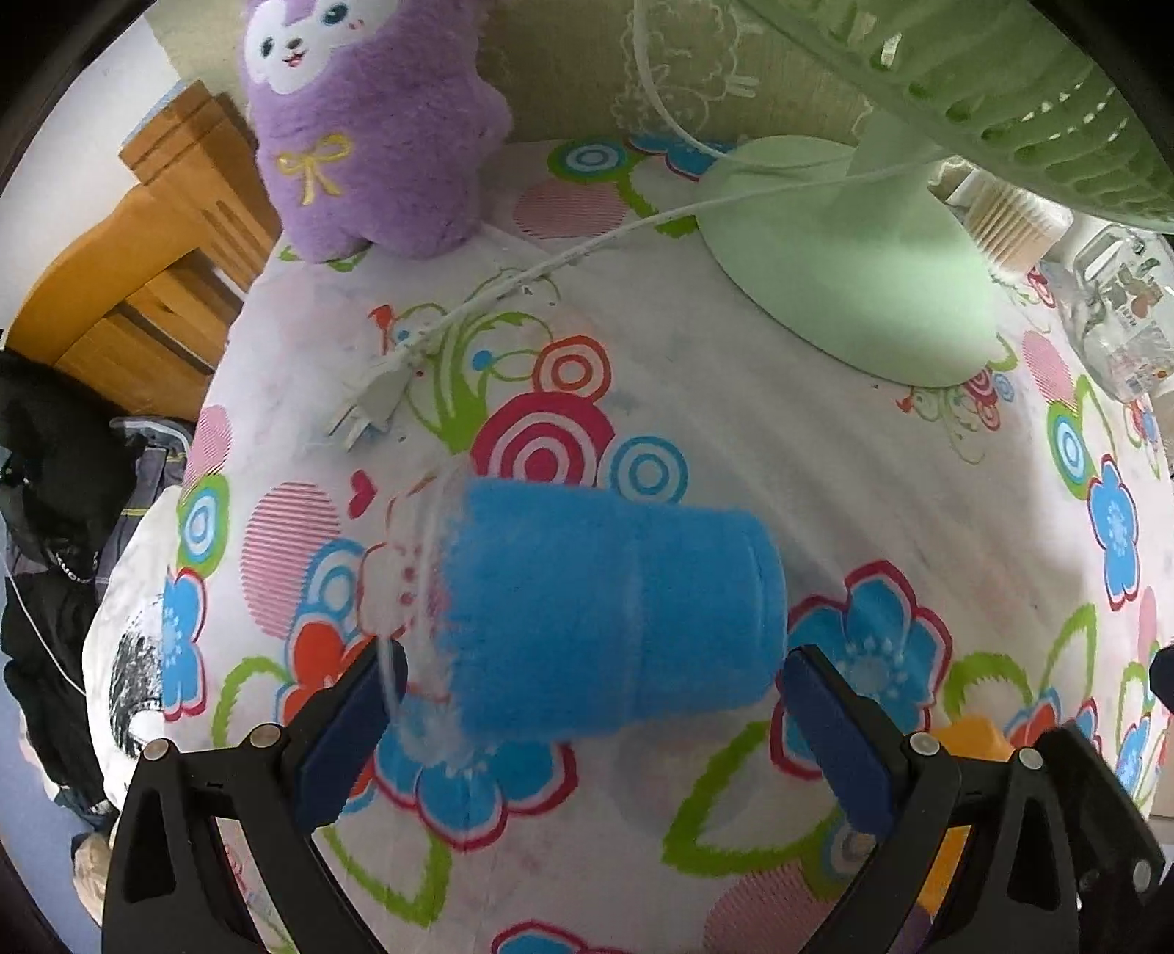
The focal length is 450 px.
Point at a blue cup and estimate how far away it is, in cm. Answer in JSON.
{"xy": [593, 610], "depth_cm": 8.1}
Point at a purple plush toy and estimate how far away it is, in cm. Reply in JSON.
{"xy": [365, 177], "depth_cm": 13.3}
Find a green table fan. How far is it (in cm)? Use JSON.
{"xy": [870, 269], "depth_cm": 14.4}
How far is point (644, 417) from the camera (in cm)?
15.6
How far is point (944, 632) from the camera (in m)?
0.127
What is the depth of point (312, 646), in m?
0.144
